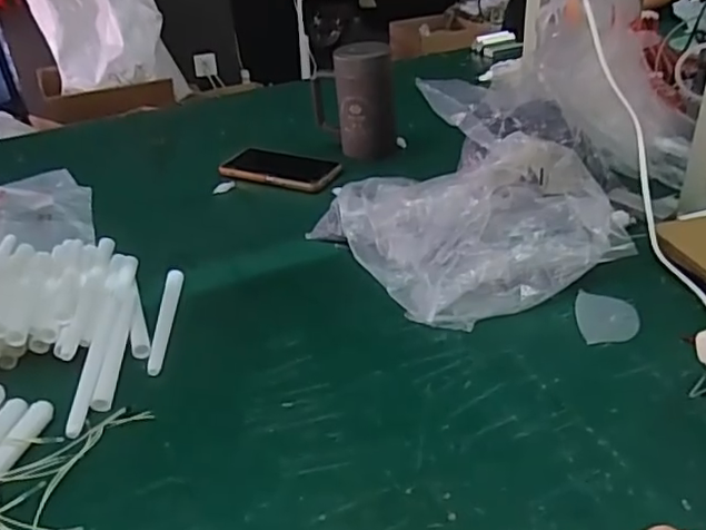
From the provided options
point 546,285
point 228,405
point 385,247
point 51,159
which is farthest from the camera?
point 51,159

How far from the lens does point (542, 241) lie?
668 millimetres

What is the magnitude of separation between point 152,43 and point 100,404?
226.3 centimetres

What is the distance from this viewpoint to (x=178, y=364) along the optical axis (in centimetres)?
61.1

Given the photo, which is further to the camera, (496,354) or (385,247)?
(385,247)

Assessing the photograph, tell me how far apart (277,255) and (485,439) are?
13.85 inches

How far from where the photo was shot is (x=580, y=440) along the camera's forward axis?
507 millimetres

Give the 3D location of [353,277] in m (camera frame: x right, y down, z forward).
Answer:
(0.000, 0.014, 0.707)

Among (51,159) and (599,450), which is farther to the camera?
(51,159)

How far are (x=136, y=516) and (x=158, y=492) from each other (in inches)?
0.88

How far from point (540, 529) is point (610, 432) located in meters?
0.11

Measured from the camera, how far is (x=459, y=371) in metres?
0.58

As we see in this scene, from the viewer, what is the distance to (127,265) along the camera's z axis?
0.73 m

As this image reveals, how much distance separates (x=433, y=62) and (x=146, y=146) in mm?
686

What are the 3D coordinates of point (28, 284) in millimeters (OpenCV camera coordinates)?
(-323, 19, 652)

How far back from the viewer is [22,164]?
3.487 feet

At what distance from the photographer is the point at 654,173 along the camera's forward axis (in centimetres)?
83.0

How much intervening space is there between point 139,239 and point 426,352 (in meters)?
0.39

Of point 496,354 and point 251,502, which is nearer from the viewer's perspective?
point 251,502

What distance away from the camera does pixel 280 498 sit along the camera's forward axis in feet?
1.57

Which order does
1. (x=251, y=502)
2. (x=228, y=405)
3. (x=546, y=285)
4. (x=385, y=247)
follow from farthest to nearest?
(x=385, y=247)
(x=546, y=285)
(x=228, y=405)
(x=251, y=502)

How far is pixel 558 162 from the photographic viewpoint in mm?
718

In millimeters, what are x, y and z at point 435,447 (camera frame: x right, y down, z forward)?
(63, 139, 505)
